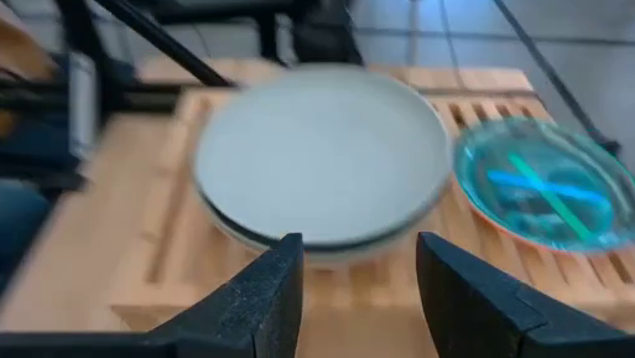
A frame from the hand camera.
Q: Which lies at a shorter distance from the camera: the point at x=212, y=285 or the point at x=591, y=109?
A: The point at x=212, y=285.
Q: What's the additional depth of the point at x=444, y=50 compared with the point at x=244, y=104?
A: Around 2.2 m.
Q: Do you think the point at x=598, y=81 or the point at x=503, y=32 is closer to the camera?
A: The point at x=598, y=81.
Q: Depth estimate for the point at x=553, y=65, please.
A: Around 2.5 m.
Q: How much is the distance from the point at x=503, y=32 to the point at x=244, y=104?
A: Around 2.9 m.
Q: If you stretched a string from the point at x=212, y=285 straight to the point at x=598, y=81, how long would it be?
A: Around 2.8 m.
